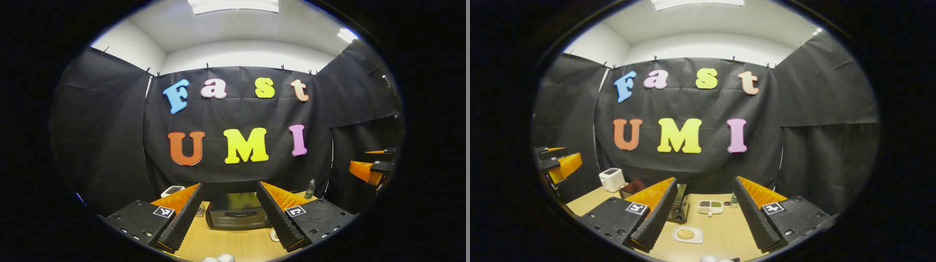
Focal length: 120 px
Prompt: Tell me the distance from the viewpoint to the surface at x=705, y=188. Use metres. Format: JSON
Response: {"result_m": 0.889}

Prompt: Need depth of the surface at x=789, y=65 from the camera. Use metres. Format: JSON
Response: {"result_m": 0.669}

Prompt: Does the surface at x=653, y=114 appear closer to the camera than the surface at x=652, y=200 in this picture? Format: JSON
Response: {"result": false}

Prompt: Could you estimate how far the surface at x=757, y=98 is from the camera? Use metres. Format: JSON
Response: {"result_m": 0.932}

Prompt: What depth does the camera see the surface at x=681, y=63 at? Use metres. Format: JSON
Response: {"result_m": 0.940}

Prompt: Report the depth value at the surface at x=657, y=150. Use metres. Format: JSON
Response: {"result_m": 0.890}

